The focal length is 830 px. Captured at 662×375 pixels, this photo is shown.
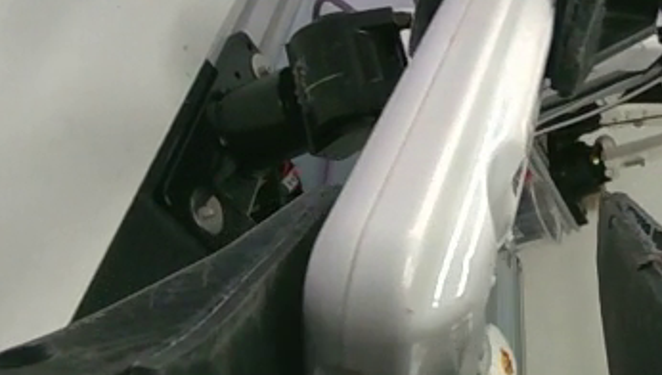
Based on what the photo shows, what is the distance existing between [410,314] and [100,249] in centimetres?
41.0

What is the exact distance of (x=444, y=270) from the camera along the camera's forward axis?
101mm

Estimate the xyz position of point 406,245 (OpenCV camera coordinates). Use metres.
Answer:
(0.009, 0.007, 0.100)

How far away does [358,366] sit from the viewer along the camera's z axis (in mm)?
105

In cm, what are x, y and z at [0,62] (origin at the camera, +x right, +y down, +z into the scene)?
(-16.9, -6.7, 47.0)

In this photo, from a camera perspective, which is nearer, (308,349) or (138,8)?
(308,349)

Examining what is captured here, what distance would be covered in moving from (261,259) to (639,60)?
505 mm

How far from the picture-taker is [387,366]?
0.337ft

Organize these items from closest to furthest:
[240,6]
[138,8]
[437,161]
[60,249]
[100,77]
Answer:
1. [437,161]
2. [60,249]
3. [100,77]
4. [138,8]
5. [240,6]

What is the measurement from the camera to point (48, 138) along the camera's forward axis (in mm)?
480

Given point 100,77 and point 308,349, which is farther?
point 100,77

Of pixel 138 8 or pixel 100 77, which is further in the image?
pixel 138 8

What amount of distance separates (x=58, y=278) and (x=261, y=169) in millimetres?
192

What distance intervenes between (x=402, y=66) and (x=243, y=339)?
0.462m

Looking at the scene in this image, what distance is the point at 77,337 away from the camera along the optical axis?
89 millimetres

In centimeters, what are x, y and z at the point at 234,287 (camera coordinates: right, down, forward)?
(-1.0, 1.1, 10.0)

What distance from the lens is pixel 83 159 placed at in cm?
49.7

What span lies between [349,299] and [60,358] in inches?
1.30

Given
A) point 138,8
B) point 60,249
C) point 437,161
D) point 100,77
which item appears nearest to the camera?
point 437,161

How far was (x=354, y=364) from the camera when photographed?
0.105 m

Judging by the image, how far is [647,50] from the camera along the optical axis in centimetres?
54.2

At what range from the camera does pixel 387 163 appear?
0.111 m

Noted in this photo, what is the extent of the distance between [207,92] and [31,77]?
0.494 feet
